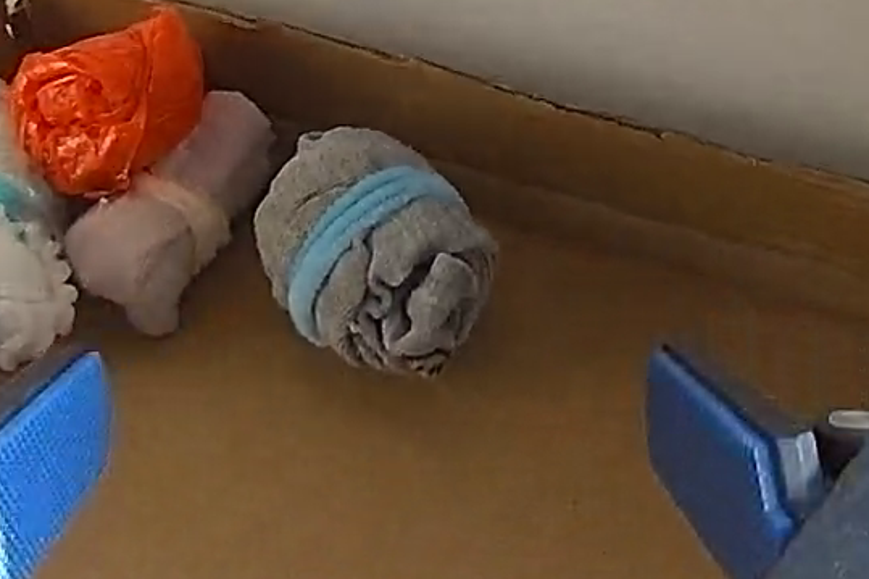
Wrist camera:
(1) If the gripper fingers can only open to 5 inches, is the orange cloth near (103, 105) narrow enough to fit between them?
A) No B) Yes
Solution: B) Yes
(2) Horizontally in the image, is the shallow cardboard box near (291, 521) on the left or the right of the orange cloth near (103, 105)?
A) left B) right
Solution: B) right
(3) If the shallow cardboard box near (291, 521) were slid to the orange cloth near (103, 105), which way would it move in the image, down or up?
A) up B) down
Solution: A) up
